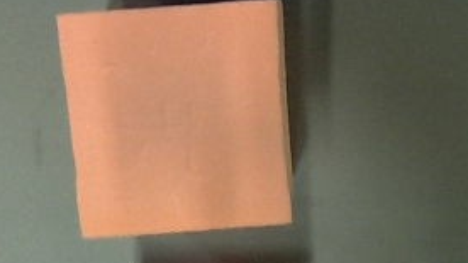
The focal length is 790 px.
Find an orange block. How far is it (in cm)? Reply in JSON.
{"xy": [175, 90], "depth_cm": 21.3}
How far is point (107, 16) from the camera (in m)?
0.207
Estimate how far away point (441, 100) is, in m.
0.275
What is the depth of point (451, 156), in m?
0.280
